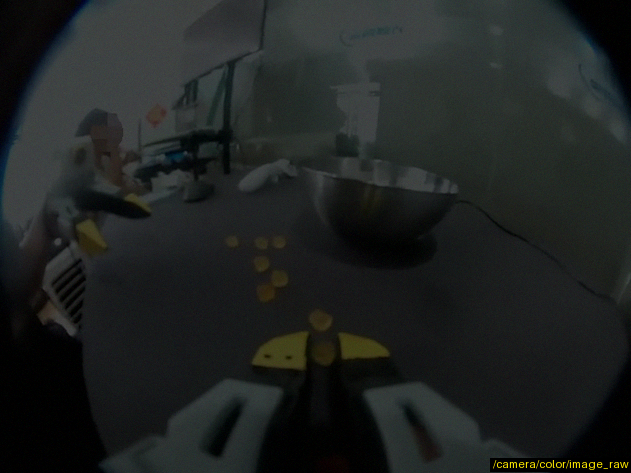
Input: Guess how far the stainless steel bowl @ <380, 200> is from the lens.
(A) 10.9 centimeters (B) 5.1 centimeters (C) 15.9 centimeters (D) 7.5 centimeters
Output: C
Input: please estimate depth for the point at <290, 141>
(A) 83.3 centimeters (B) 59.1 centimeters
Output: A
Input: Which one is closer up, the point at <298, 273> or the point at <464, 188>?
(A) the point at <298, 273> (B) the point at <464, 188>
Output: A
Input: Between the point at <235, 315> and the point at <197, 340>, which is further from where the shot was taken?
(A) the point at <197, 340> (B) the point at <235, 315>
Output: B
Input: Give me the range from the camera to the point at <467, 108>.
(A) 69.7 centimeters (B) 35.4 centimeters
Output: B
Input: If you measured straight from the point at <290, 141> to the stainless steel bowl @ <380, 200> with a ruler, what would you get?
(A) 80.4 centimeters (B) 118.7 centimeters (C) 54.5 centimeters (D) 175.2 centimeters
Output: A
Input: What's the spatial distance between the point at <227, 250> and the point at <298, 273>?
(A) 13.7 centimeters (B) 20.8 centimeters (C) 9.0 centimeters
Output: C
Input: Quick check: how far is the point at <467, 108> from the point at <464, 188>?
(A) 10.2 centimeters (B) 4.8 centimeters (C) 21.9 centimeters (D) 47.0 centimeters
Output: C
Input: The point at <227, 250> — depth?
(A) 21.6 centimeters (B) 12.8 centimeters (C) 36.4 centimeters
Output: A
